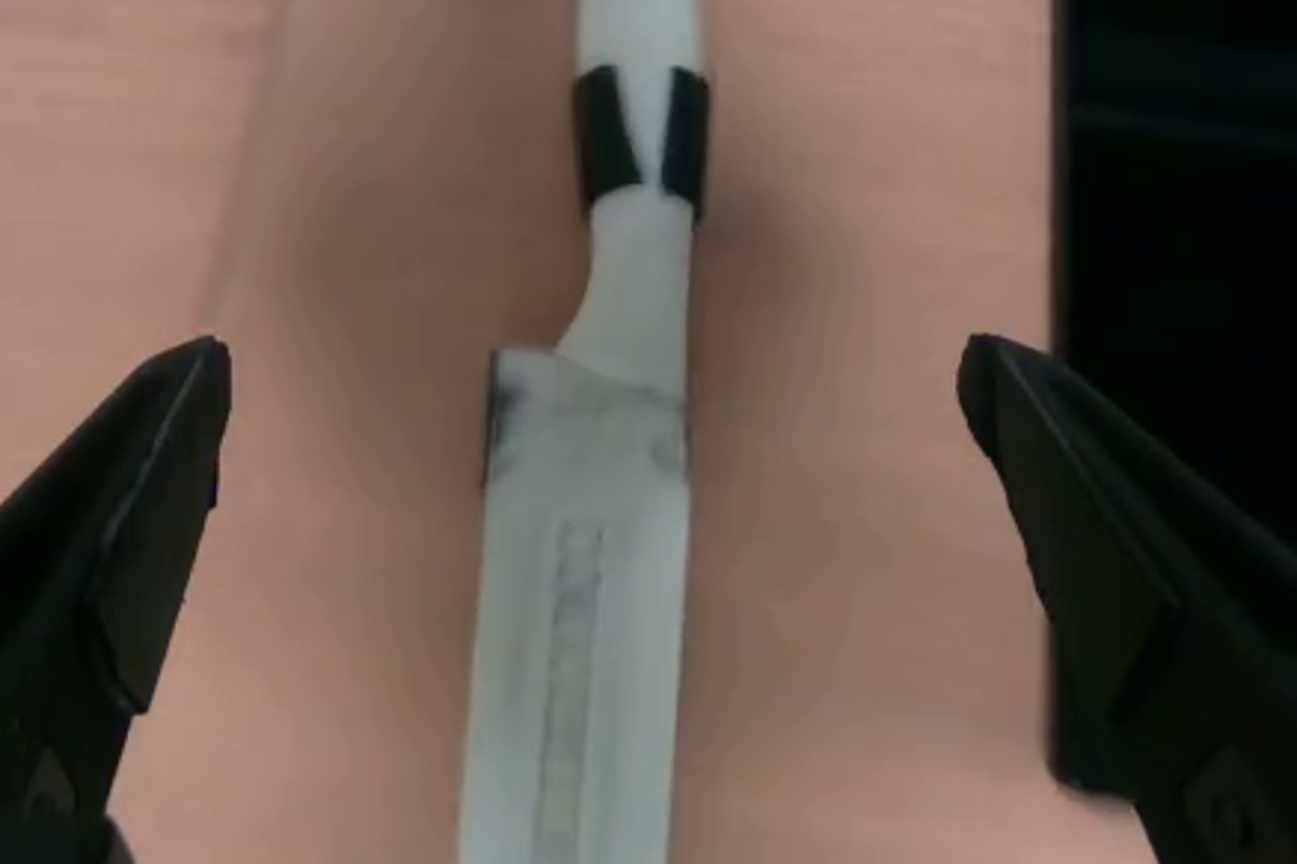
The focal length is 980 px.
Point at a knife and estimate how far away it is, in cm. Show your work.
Position in the image: (589, 627)
Opposite edges: (491, 394), (683, 407)
Apparent size = sqrt((683 - 491)**2 + (407 - 394)**2) = 192 px
Physical size ~ 4.4 cm
Depth = focal length * physical size / apparent size = 980 * 4.4 / 192 = 22.5 cm
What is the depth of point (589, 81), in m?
0.244
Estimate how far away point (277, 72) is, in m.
0.262
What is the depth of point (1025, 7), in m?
0.251
